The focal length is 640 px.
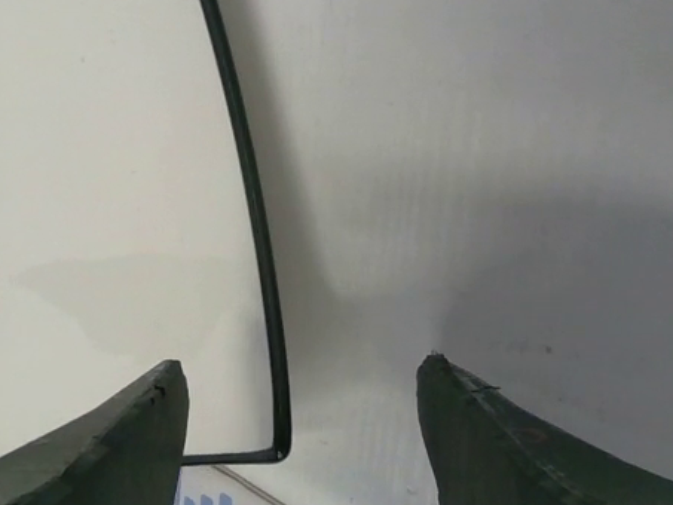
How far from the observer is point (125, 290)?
22.1 centimetres

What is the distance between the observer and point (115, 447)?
3.55 inches

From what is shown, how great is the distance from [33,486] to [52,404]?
0.21m

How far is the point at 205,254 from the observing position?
196 mm

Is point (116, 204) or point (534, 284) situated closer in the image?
point (534, 284)

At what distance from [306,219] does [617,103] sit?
0.08 meters

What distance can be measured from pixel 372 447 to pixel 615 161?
93 millimetres

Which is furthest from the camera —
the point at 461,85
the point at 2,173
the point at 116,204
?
the point at 2,173

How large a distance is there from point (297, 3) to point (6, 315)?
0.20m

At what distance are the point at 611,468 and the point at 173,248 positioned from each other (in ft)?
0.50

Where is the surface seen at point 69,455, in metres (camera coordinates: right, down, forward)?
(-0.037, 0.028, 0.085)

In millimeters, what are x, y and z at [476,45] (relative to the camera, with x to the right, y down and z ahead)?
(30, -44, 142)

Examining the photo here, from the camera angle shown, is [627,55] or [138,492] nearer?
[138,492]

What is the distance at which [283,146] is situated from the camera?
178 mm

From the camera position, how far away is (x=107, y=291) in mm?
228

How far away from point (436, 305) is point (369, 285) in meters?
0.02

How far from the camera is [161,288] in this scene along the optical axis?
210mm

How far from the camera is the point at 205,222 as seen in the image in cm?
19.4

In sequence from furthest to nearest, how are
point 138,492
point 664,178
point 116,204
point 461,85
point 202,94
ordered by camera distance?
point 116,204, point 202,94, point 461,85, point 664,178, point 138,492

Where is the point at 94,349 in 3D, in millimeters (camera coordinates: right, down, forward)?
(-92, 37, 237)

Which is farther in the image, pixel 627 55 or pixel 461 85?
pixel 461 85

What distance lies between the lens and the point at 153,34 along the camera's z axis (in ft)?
0.66

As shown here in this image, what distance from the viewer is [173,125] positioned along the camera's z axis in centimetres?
20.0
